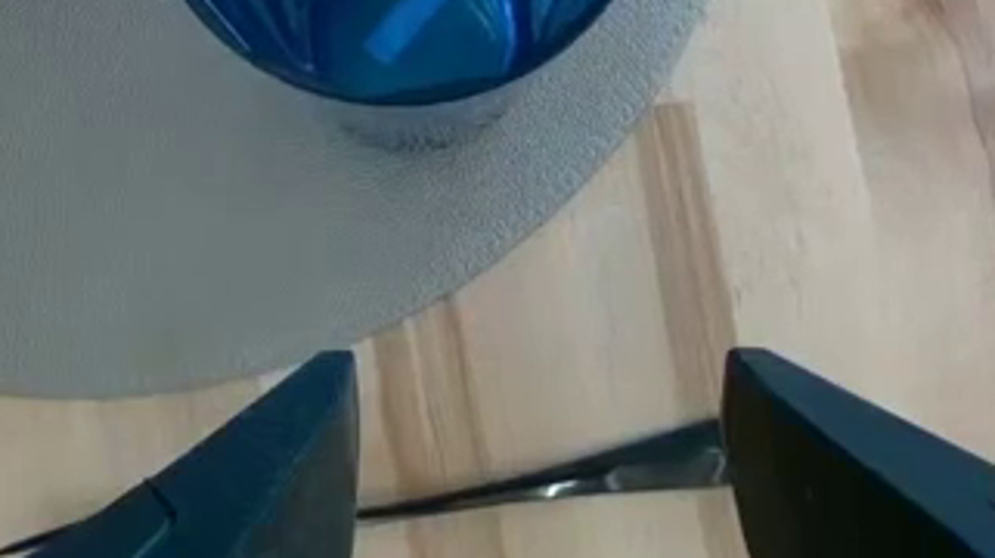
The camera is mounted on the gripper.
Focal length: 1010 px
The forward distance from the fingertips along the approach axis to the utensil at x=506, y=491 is 13.3 centimetres.
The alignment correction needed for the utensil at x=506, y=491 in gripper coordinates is 0.1 centimetres left and 10.5 centimetres down.
